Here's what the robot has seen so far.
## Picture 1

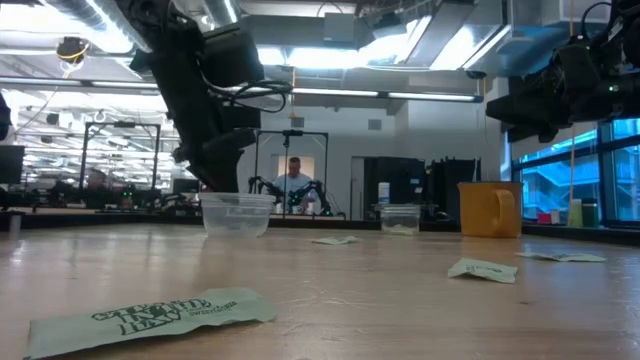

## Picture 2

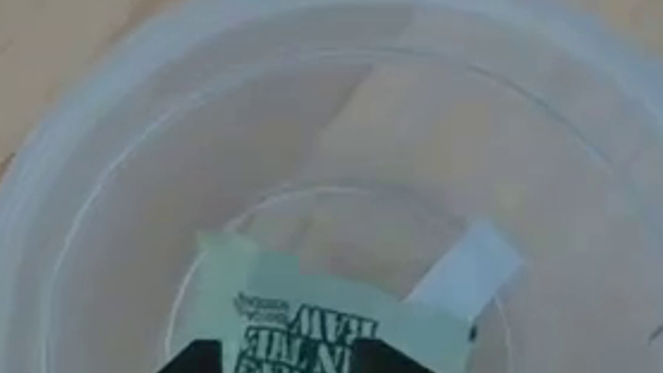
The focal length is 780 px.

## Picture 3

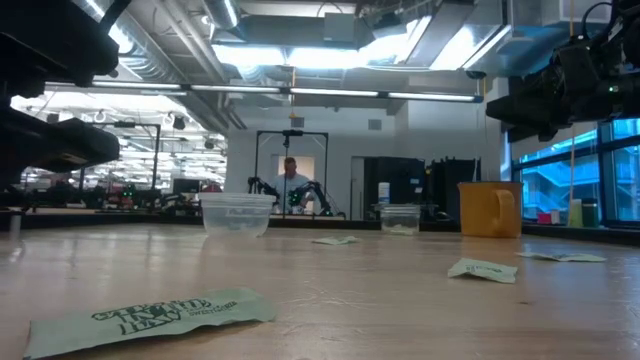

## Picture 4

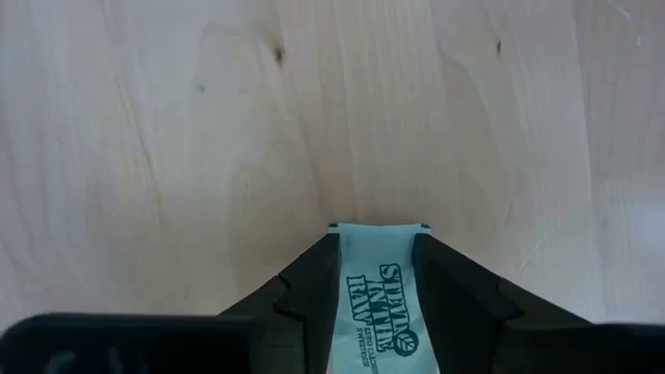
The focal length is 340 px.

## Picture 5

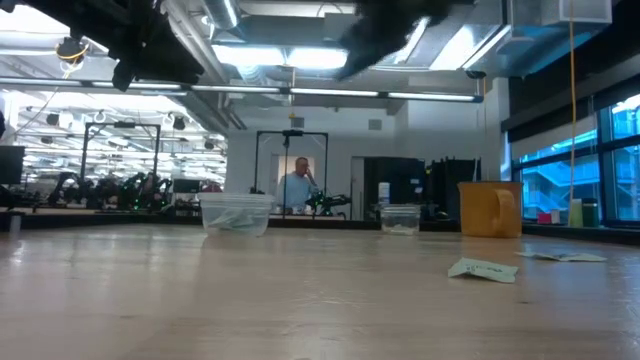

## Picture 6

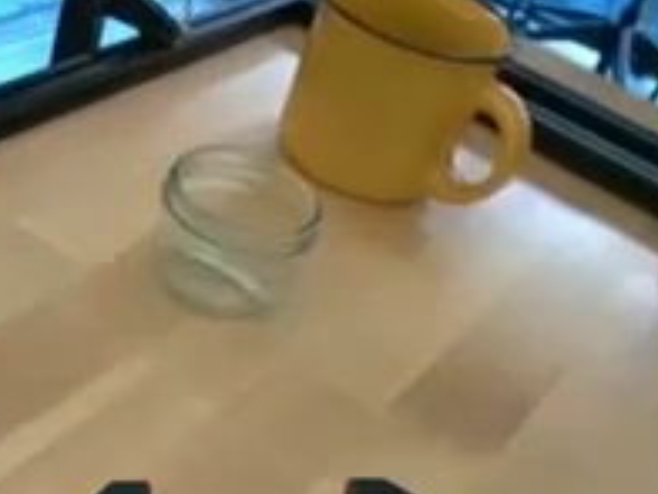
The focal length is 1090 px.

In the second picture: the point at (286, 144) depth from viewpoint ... 16 cm
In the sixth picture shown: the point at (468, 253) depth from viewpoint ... 62 cm
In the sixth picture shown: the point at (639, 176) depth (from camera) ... 73 cm
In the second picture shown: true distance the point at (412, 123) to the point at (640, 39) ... 5 cm
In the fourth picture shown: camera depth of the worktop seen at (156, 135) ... 9 cm
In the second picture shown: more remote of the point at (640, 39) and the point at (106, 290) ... the point at (640, 39)
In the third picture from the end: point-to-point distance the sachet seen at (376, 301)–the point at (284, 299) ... 5 cm
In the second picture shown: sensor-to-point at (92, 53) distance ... 16 cm
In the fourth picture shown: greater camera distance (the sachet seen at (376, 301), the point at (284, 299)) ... the sachet seen at (376, 301)
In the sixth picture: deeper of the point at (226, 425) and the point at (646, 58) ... the point at (646, 58)
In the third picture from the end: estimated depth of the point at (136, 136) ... 9 cm
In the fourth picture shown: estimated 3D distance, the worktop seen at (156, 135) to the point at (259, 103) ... 3 cm
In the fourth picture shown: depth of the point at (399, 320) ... 11 cm
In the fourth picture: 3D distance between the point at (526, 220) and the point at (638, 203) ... 4 cm
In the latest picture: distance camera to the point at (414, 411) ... 49 cm
